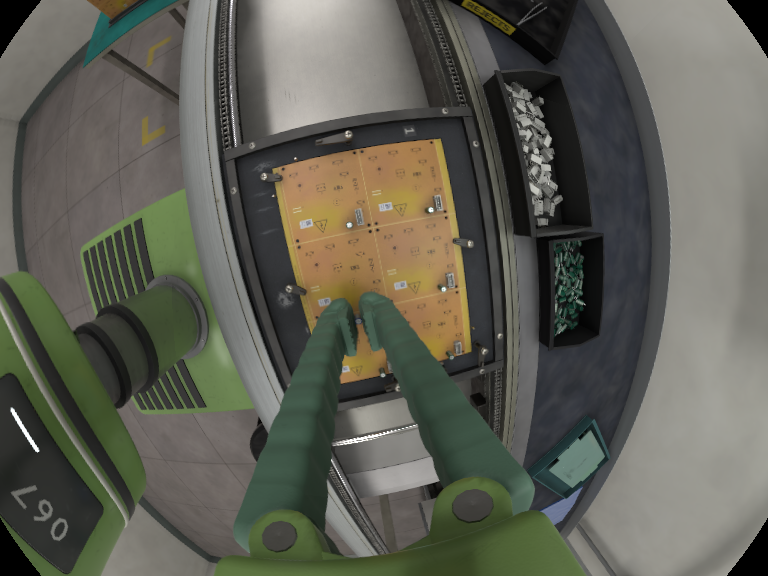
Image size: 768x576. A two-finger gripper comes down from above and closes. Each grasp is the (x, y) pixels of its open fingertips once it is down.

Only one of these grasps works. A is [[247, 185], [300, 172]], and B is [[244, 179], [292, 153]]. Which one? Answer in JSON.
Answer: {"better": "A", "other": "slips"}

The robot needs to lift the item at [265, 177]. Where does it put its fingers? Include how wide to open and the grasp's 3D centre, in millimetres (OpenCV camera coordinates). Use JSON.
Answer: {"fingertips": [[249, 190], [297, 164]], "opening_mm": 53, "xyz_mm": [-105, -105, 226]}

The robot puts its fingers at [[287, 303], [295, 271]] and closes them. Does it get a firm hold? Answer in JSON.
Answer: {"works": true}

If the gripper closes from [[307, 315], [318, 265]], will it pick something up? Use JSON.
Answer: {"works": false, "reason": "slips"}

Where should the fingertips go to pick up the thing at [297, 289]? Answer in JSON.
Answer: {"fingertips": [[287, 313], [302, 263]]}

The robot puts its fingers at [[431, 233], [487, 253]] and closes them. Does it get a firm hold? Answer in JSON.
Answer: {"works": false, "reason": "blocked"}

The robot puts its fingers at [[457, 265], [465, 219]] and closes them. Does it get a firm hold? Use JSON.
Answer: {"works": true}

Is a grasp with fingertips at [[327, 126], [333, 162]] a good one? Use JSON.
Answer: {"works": true}

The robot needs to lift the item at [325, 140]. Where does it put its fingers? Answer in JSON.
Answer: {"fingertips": [[331, 129], [338, 158]]}

